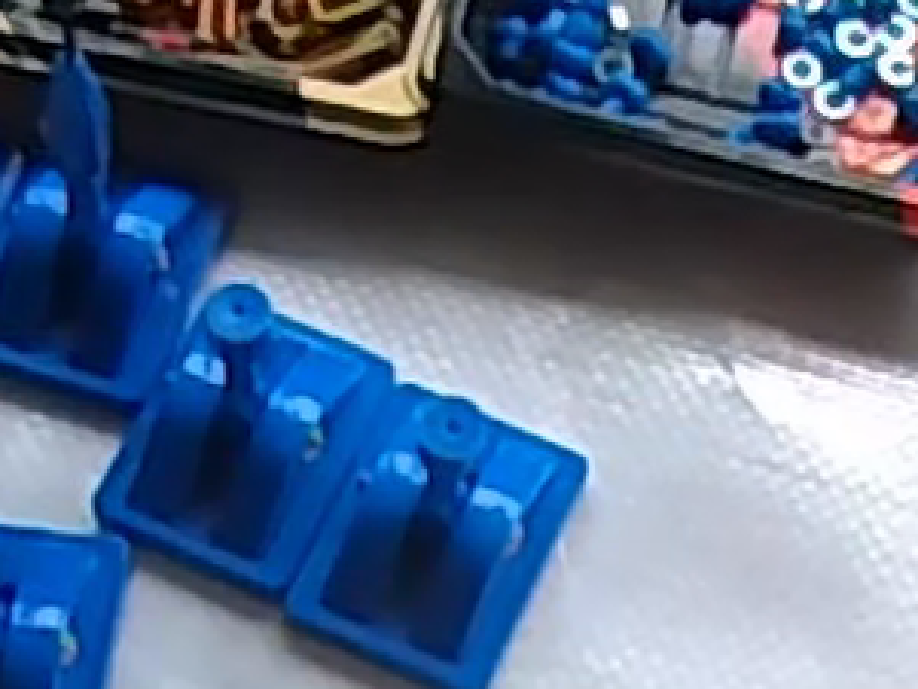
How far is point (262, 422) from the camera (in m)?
0.333
